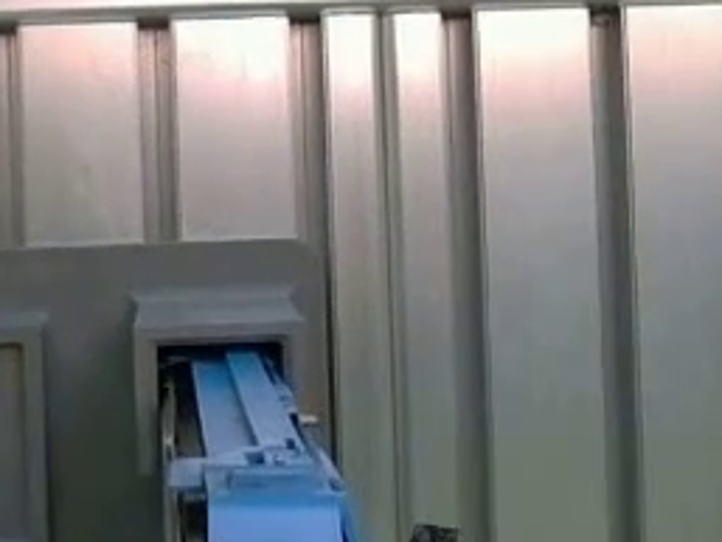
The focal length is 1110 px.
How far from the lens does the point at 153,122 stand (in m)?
0.28

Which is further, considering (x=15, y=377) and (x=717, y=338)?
(x=717, y=338)

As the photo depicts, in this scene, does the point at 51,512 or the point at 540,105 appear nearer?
the point at 51,512

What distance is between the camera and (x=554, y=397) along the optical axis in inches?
12.13

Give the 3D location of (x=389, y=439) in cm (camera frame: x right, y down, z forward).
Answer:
(0.6, 4.3, 30.1)

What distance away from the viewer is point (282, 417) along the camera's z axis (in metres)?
0.19

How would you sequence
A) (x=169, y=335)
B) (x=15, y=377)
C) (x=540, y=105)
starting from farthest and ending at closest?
(x=540, y=105) → (x=15, y=377) → (x=169, y=335)

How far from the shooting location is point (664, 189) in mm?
307

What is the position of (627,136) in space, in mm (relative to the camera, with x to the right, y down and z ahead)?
(70, -36, 304)

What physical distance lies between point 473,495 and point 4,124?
157 millimetres

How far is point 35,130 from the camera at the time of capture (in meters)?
0.28

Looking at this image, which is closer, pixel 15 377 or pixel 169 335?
pixel 169 335

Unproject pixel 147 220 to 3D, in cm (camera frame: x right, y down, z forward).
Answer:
(-5.5, -1.3, 28.5)

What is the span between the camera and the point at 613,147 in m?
0.30

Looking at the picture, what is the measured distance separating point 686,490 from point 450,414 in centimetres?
6.7

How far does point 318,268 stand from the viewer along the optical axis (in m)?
0.29

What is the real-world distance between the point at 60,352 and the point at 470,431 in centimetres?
10.9

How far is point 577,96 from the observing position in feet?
0.99

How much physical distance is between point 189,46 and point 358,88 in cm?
4.6

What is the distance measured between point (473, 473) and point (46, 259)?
125mm

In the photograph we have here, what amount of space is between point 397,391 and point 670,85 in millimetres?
109

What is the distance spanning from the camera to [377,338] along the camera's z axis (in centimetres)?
29.8

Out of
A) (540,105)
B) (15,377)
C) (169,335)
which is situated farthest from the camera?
(540,105)
